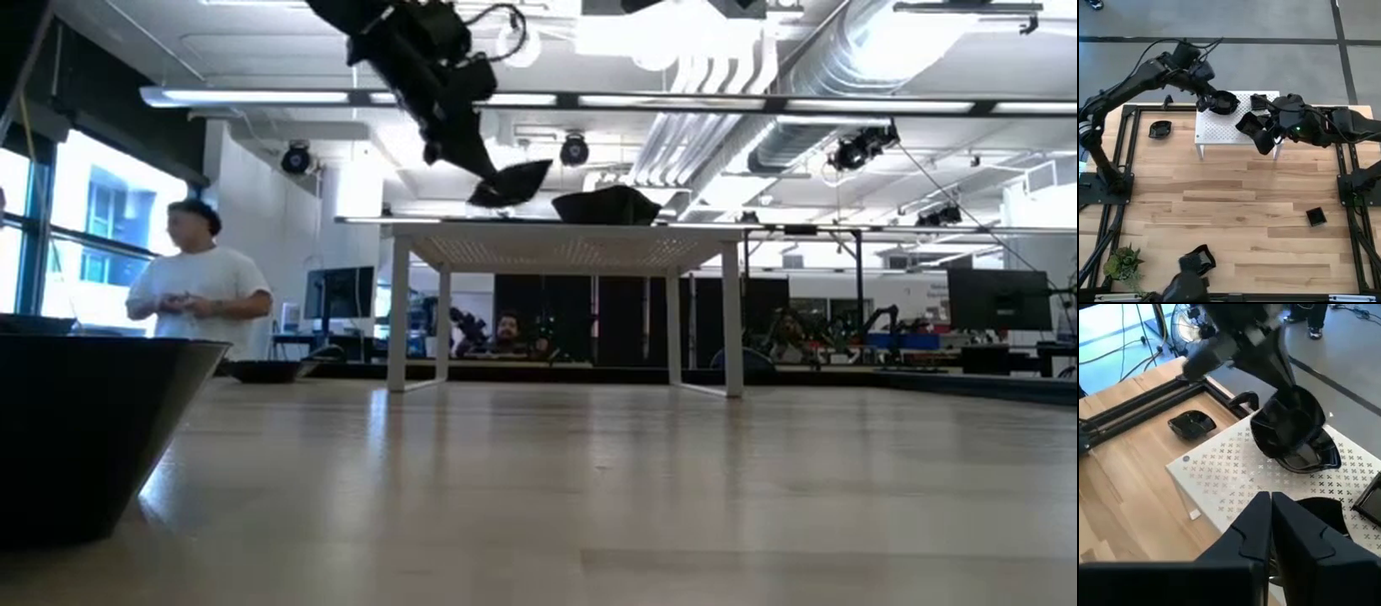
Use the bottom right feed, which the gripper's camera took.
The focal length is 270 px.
Query: Order the wavy black plate at (1311, 456) and the spot at pixel (1127, 368) by distance to the camera: which is closest?
Result: the wavy black plate at (1311, 456)
Query: does the spot at pixel (1153, 496) sit further than 100 cm away from the lens
Result: no
Query: What's the depth to the spot at pixel (1097, 349) in cm?
Result: 262 cm
Query: how far is it the wavy black plate at (1311, 456) to the spot at pixel (1127, 368)
Use cm.
Result: 238 cm
Query: Which lies at a shorter distance from the camera: the spot at pixel (1124, 355) or the spot at pixel (1228, 379)?
Result: the spot at pixel (1228, 379)
